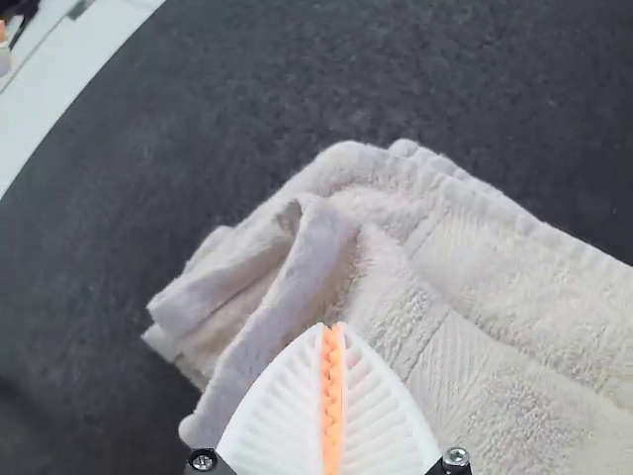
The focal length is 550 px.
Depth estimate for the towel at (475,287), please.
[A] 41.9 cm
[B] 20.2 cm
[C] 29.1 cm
B
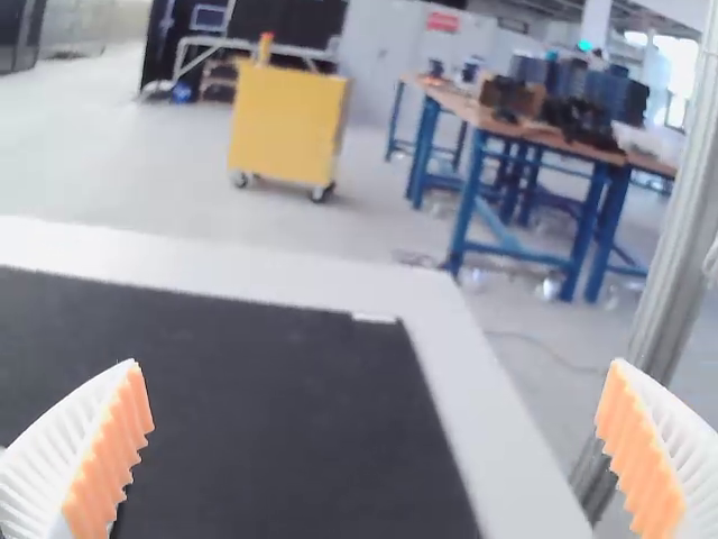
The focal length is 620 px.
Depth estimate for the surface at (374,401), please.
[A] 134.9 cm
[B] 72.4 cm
B
